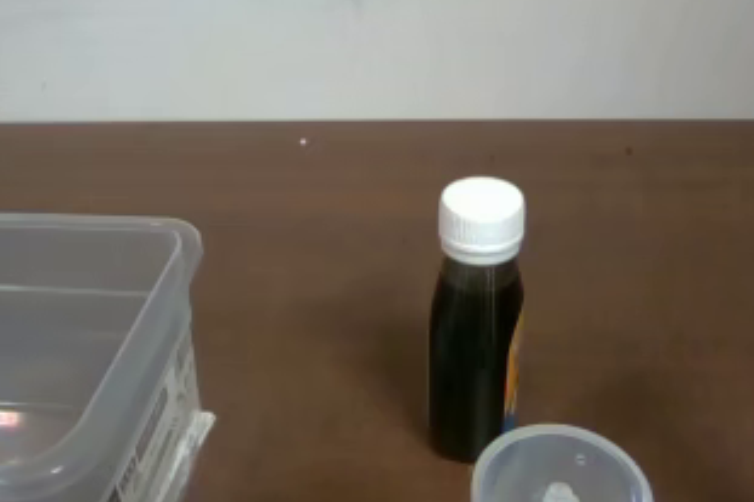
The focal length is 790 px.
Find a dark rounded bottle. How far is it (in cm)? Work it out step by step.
Location: (478, 299)
Edges: (433, 316), (520, 323)
Size in the image = sqrt((520 - 433)^2 + (323 - 316)^2) = 87 px
Actual size: about 3.3 cm
Distance from the camera = focal length * actual size / size in the image = 790 * 3.3 / 87 = 30.0 cm
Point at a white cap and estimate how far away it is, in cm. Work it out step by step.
Location: (483, 202)
Edges: (482, 178), (482, 263)
Size in the image = 263 - 178 = 85 px
Actual size: about 3.2 cm
Distance from the camera = focal length * actual size / size in the image = 790 * 3.2 / 85 = 29.7 cm
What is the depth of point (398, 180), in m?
0.547
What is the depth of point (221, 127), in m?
0.657
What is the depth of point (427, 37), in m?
0.616
